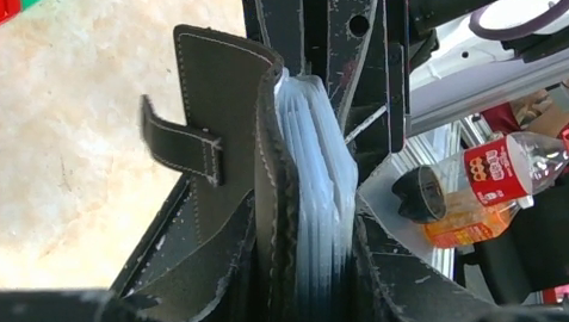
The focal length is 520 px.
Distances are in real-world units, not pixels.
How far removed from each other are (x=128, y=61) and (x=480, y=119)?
120.3 centimetres

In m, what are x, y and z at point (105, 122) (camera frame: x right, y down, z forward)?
(-0.179, -0.039, 0.522)

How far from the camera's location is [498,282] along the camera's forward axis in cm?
238.3

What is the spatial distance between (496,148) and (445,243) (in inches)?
9.42

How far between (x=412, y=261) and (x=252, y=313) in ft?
0.105

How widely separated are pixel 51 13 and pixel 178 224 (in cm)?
24.8

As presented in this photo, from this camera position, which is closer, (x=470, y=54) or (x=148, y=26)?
(x=470, y=54)

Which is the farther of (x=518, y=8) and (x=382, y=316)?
(x=518, y=8)

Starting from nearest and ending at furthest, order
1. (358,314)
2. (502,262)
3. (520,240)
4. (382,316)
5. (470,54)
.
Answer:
(382,316), (358,314), (470,54), (502,262), (520,240)

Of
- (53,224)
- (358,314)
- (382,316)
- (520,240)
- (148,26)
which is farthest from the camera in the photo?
(520,240)

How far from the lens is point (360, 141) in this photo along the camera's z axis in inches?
8.77

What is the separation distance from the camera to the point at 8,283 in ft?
1.345

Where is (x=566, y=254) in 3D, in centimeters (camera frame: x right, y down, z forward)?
(145.6, 48.4, 261.7)

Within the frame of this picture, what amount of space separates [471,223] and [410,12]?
28.49 inches

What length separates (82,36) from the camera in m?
0.532

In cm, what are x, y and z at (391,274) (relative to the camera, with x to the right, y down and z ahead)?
(1.8, 1.9, 8.6)

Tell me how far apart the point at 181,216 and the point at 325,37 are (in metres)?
0.400

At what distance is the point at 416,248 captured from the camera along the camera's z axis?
0.956m

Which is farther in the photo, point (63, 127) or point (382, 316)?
point (63, 127)

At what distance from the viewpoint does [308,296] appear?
100mm

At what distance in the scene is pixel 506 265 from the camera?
2524mm

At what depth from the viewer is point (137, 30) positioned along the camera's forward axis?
1.951 feet

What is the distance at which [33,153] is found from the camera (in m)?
0.455
